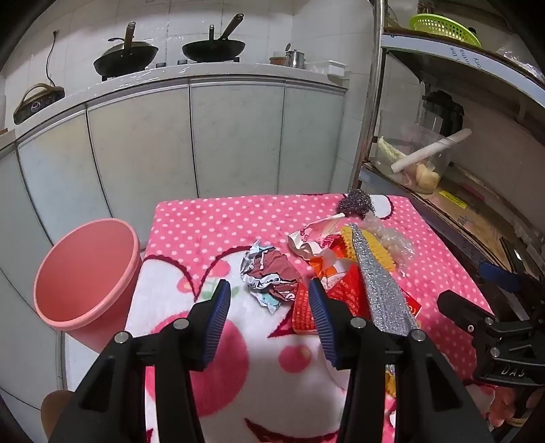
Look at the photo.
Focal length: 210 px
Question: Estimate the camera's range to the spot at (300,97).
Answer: 80.1 cm

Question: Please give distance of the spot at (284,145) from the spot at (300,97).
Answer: 24.1 cm

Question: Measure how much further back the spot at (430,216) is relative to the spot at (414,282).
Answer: 13.3 cm

